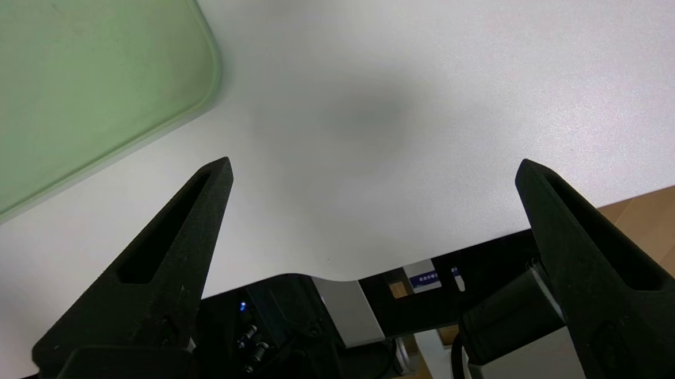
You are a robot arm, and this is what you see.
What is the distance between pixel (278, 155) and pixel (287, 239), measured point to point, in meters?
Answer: Roughly 0.068m.
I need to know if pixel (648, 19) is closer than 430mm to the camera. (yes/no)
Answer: yes
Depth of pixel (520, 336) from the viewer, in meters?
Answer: Close to 0.231m.
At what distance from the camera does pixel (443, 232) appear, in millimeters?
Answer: About 264mm from the camera.
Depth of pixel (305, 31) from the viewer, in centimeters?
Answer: I'd say 24.2cm.
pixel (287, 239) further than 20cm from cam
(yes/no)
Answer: yes
